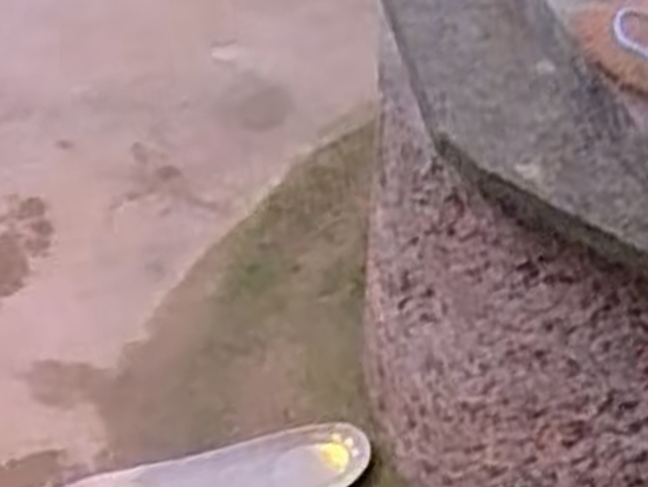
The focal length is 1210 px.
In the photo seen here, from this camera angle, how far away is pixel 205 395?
104.8 centimetres

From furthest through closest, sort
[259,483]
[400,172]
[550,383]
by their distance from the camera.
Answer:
1. [259,483]
2. [400,172]
3. [550,383]

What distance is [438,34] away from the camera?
764 mm

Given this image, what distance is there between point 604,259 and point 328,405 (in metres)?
0.428

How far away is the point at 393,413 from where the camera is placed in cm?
91.3

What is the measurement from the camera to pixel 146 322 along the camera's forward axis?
1131 mm

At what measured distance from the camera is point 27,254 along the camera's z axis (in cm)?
117.9

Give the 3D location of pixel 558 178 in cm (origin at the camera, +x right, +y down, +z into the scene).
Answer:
(12.4, -3.5, 64.3)

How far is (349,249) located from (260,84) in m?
0.388

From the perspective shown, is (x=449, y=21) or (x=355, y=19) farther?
(x=355, y=19)

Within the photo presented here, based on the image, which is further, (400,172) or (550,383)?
(400,172)

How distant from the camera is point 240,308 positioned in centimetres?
112.3

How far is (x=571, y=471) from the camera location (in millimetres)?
746

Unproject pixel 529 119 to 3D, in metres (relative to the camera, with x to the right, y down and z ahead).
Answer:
(0.116, -0.070, 0.682)

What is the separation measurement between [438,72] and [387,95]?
104mm

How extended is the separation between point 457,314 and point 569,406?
91 millimetres

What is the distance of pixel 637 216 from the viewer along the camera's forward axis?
0.606m

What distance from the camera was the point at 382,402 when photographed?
92.4 cm

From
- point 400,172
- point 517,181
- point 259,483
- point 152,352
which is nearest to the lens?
point 517,181

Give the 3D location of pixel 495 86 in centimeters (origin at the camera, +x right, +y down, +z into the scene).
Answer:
(10.1, -9.3, 71.6)

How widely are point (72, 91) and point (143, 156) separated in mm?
108

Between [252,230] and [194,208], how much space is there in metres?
0.127
